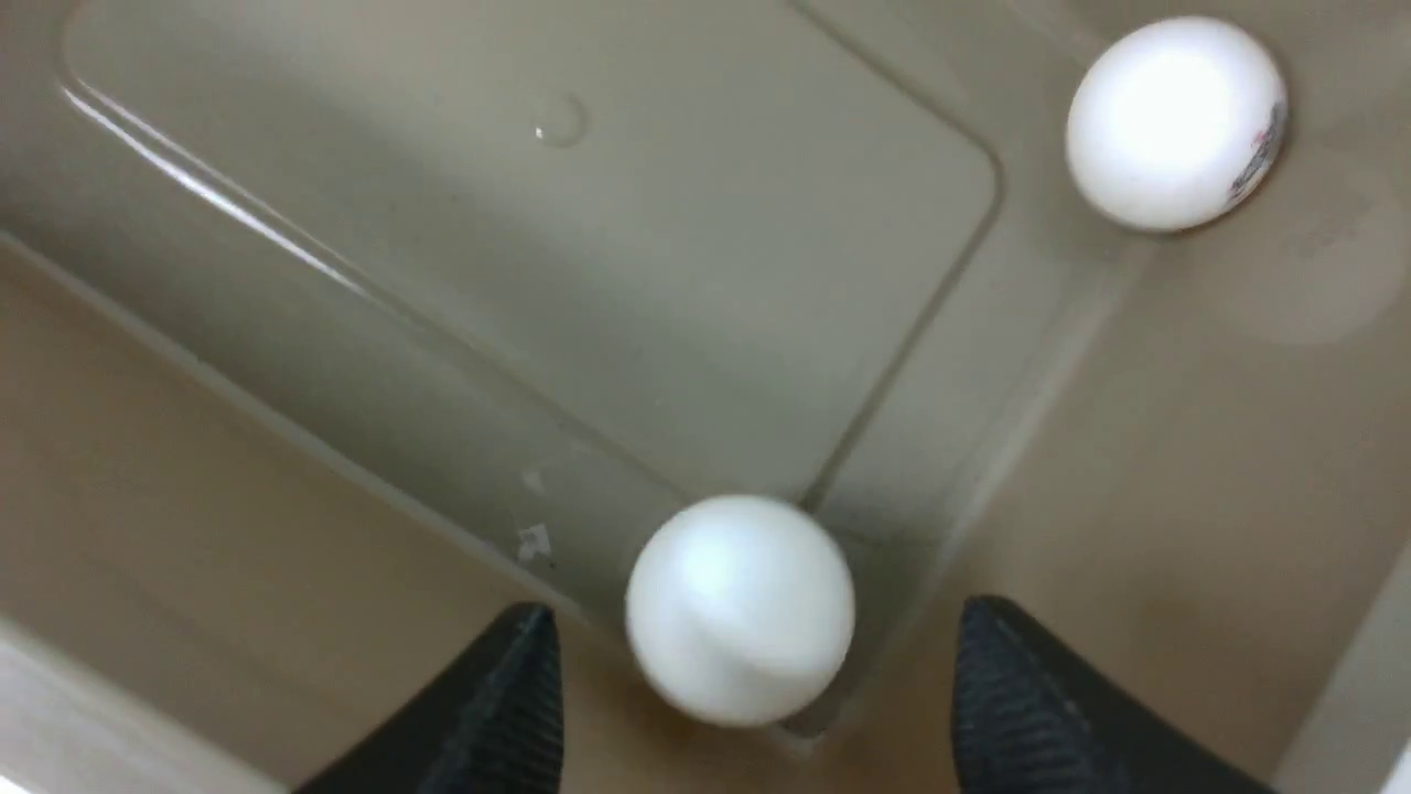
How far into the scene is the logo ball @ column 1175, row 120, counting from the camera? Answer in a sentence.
From where the picture was taken, the logo ball @ column 1175, row 120 is about 7.2 in away.
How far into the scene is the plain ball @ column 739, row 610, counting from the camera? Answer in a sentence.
From where the picture was taken, the plain ball @ column 739, row 610 is about 6.7 in away.
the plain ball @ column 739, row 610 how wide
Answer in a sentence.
The span of the plain ball @ column 739, row 610 from edge to edge is 1.6 in.
